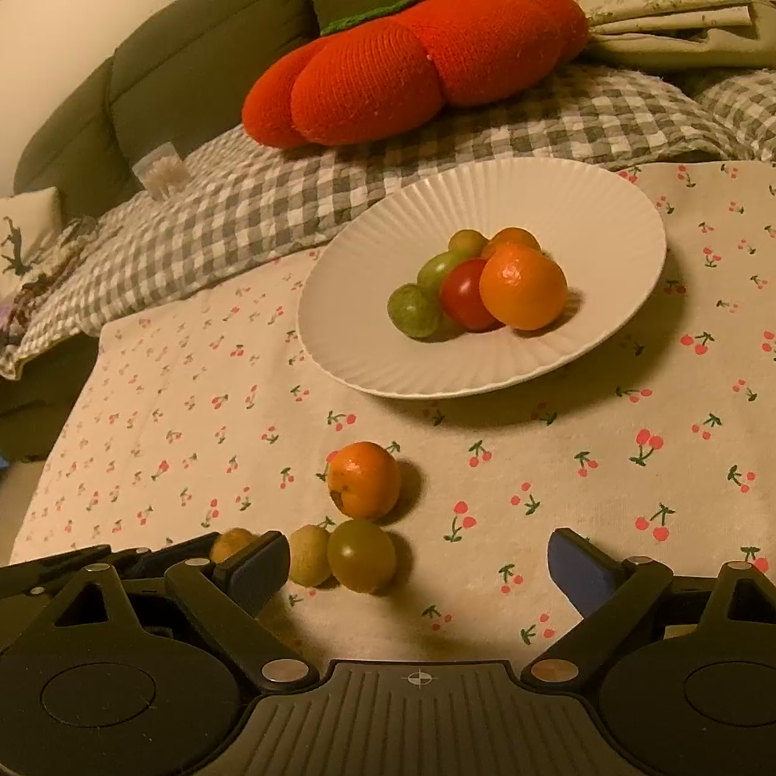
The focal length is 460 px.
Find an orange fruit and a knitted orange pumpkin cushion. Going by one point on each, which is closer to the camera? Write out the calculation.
Orange fruit: pixel (521, 287), depth: about 19.7 cm
Knitted orange pumpkin cushion: pixel (371, 82), depth: about 28.1 cm
Depths: 19.7 < 28.1
Closer to the camera: orange fruit
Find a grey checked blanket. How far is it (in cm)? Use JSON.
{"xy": [254, 204], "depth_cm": 38.7}
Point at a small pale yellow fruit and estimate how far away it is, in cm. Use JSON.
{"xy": [309, 543], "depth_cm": 19.5}
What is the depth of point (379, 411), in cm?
24.9
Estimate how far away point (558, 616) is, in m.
0.16
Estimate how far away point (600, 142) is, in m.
0.29
